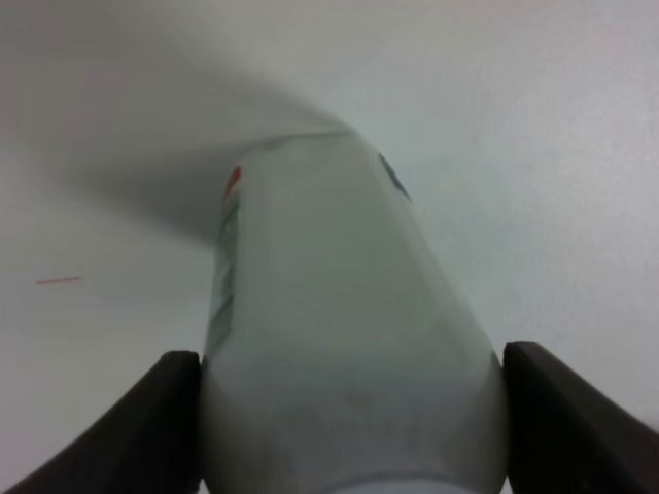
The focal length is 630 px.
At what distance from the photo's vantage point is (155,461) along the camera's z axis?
0.09 m

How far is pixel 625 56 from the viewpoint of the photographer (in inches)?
7.80

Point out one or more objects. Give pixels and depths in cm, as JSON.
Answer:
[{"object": "bottle", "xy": [340, 329], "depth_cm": 9.7}]

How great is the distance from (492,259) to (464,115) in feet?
0.18

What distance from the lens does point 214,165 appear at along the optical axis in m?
0.20

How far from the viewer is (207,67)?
0.598 ft

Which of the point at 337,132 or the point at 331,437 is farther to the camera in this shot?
the point at 337,132

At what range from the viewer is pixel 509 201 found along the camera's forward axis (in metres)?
0.22

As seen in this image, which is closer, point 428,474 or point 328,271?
point 428,474

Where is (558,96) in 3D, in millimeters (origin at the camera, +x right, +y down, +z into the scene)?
(72, -48, 201)

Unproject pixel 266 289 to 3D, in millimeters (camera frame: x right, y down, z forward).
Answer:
(-12, 7, 109)

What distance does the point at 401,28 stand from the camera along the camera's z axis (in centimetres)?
18.5

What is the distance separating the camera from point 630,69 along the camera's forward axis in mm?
200

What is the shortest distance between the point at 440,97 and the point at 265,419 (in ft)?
0.45

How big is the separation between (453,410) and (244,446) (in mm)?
30

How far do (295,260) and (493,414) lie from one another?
0.04m

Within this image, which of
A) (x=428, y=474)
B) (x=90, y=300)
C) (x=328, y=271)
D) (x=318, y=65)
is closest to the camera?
(x=428, y=474)

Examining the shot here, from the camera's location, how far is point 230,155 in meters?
0.20
